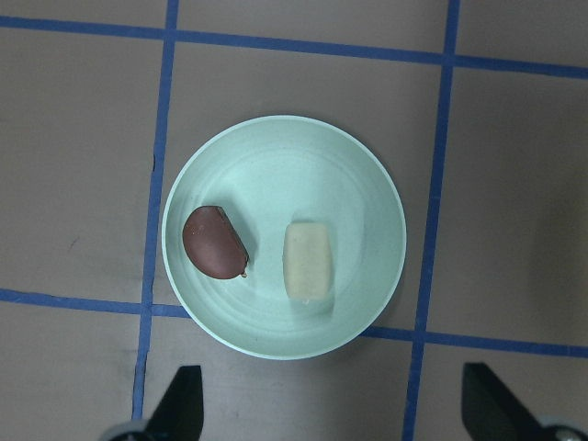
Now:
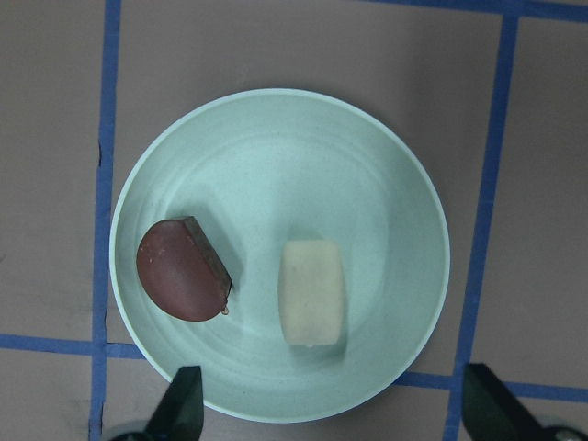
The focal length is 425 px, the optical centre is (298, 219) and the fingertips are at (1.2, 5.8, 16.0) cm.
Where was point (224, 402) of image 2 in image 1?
[242, 345]
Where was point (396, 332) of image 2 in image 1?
[370, 292]
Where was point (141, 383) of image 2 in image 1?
[177, 336]
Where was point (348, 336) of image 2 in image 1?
[335, 298]
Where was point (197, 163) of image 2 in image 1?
[225, 169]
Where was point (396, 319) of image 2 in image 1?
[370, 284]
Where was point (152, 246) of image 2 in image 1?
[194, 223]
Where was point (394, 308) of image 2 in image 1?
[368, 276]
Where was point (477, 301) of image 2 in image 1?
[431, 272]
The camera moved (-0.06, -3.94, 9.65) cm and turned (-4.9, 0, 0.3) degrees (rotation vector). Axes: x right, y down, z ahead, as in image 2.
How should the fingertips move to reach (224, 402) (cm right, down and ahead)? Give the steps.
In image 1: (242, 345)
Lens distortion: small
With the camera's turn undone = (242, 345) rotated by (4.9, 0, -0.3) degrees = (244, 307)
Shift in y = 307 − 402 = -95 px
Pixels from centre = 307 − 219 = 88 px
Depth = (focal length × move down − pixels from centre × move ahead) ÷ shift = (425 × (-3.94) − 88 × 9.65) ÷ (-95) = (-1674.5 − 849.2) ÷ (-95) = -2523.7 ÷ (-95) = 26.6 cm
Right of the camera = (x − centre x) × depth ÷ focal length = (224 − 298) × 26.6 ÷ 425 = -4.6 cm
Down from the camera = (y − centre y) × depth ÷ focal length = (402 − 219) × 26.6 ÷ 425 = 11.5 cm
From the fingertips = (right, down, depth) − fingertips = (-4.6, 11.5, 26.6) − (1.2, 5.8, 16.0) = (-5.8, 5.7, 10.6) cm
Is that point where the fingertips would close? no
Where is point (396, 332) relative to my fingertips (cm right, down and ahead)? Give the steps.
In image 1: (370, 292)
Lens distortion: small
With the camera's turn undone = (370, 292) rotated by (4.9, 0, -0.3) degrees = (370, 255)
Shift in y = 255 − 332 = -77 px
Pixels from centre = 255 − 219 = 36 px
Depth = (focal length × move down − pixels from centre × move ahead) ÷ shift = (425 × (-3.94) − 36 × 9.65) ÷ (-77) = (-1674.5 − 347.4) ÷ (-77) = -2021.9 ÷ (-77) = 26.3 cm
Right of the camera = (x − centre x) × depth ÷ focal length = (396 − 298) × 26.3 ÷ 425 = 6.1 cm
Down from the camera = (y − centre y) × depth ÷ focal length = (332 − 219) × 26.3 ÷ 425 = 7.0 cm
From the fingertips = (right, down, depth) − fingertips = (6.1, 7.0, 26.3) − (1.2, 5.8, 16.0) = (4.9, 1.2, 10.3) cm
Is that point where the fingertips would close? no
